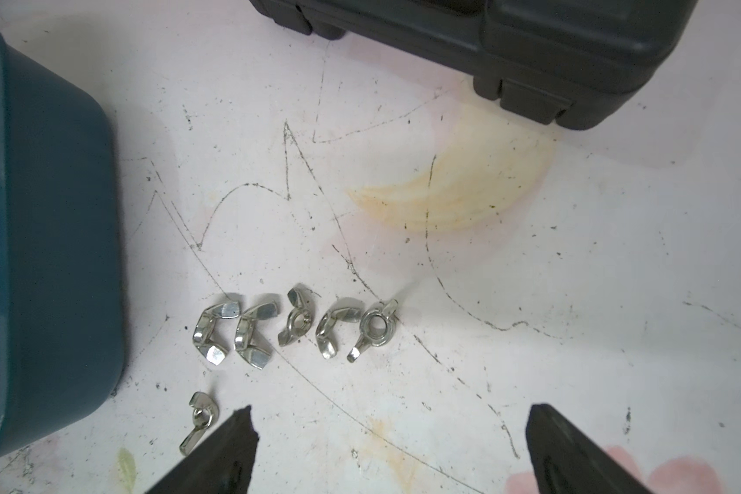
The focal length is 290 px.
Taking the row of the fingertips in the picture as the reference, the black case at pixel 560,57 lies above it.
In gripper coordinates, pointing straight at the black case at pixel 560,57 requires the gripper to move up.
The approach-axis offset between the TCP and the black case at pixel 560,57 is 8 cm.
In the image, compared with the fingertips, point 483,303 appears higher.
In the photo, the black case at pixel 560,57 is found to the right of the gripper.
